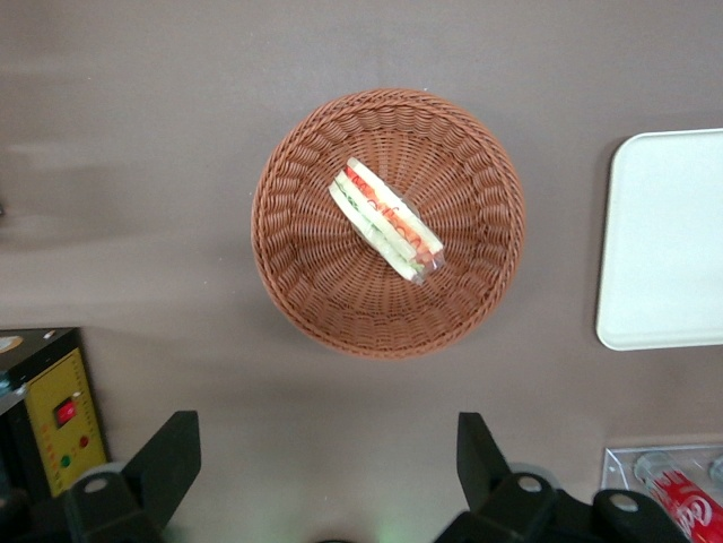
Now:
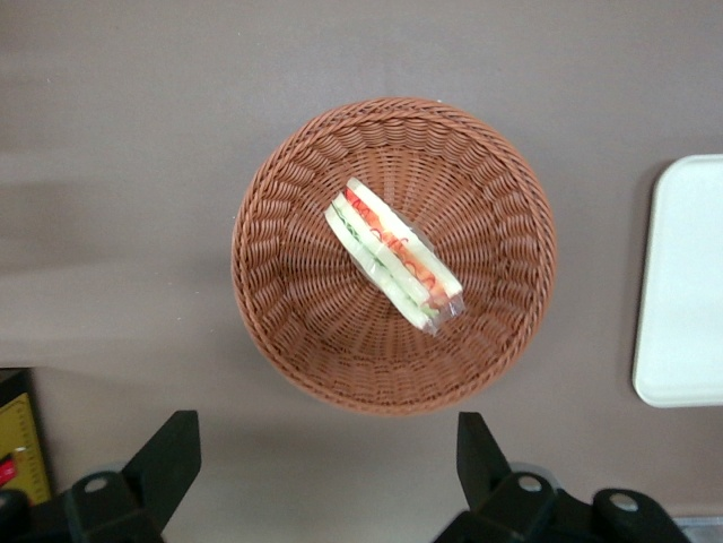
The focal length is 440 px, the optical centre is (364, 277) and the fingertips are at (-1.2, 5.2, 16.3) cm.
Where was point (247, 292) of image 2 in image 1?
[265, 256]
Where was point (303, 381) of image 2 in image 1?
[313, 331]
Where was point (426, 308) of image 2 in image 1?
[413, 264]
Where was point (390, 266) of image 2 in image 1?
[384, 230]
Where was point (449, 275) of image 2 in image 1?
[432, 236]
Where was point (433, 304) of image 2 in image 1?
[419, 260]
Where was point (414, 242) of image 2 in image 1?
[403, 210]
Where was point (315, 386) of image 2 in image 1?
[324, 335]
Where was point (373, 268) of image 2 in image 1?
[370, 233]
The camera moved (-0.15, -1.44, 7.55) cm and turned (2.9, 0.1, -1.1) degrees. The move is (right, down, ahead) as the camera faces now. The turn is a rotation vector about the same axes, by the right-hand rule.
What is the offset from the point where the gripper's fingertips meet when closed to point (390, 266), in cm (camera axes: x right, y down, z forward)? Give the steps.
Match in image 1: (384, 230)
Lens distortion: small
Without the rotation = (384, 230) rotated by (-2.9, -0.1, 1.1) degrees = (384, 253)
Disparity in y = 253 − 266 = -13 px
Pixels from centre = 253 − 277 = -24 px
Depth = (focal length × move down − pixels from centre × move ahead) ÷ disparity = (440 × (-1.44) − (-24) × 7.55) ÷ (-13) = (-633.6 − (-181.2)) ÷ (-13) = -452.4 ÷ (-13) = 34.8 cm
Right of the camera = (x − centre x) × depth ÷ focal length = (390 − 364) × 34.8 ÷ 440 = 2.1 cm
Down from the camera = (y − centre y) × depth ÷ focal length = (266 − 277) × 34.8 ÷ 440 = -0.9 cm
Offset = (right, down, depth) − fingertips = (2.1, -0.9, 34.8) − (-1.2, 5.2, 16.3) = (3.3, -6.1, 18.5) cm
If I closed now, would that point be between the fingertips? no
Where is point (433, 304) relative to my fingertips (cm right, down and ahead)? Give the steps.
Match in image 1: (419, 260)
Lens distortion: small
Without the rotation = (419, 260) rotated by (-2.9, -0.1, 1.1) degrees = (418, 283)
Disparity in y = 283 − 304 = -21 px
Pixels from centre = 283 − 277 = 6 px
Depth = (focal length × move down − pixels from centre × move ahead) ÷ disparity = (440 × (-1.44) − 6 × 7.55) ÷ (-21) = (-633.6 − 45.3) ÷ (-21) = -678.9 ÷ (-21) = 32.3 cm
Right of the camera = (x − centre x) × depth ÷ focal length = (433 − 364) × 32.3 ÷ 440 = 5.1 cm
Down from the camera = (y − centre y) × depth ÷ focal length = (304 − 277) × 32.3 ÷ 440 = 2.0 cm
Offset = (right, down, depth) − fingertips = (5.1, 2.0, 32.3) − (-1.2, 5.2, 16.3) = (6.3, -3.2, 16.0) cm
If I closed now, would that point be between the fingertips? no
